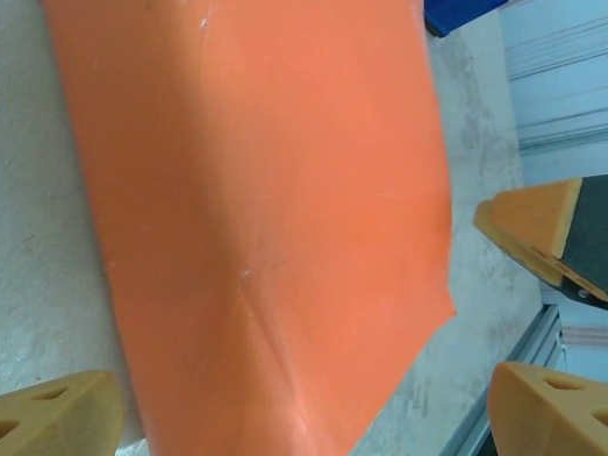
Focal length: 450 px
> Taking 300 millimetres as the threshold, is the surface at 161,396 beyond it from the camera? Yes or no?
no
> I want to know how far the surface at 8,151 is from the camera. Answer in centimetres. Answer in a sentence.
The estimated depth of the surface at 8,151 from the camera is 13.8 centimetres.
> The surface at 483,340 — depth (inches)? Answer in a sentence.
From the viewpoint of this photo, the surface at 483,340 is 17.4 inches away.
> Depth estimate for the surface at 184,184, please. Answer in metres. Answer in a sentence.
The estimated depth of the surface at 184,184 from the camera is 0.116 metres.
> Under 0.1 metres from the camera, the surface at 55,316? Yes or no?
no
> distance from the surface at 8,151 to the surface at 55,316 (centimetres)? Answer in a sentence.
The distance separating the surface at 8,151 and the surface at 55,316 is roughly 5.4 centimetres.
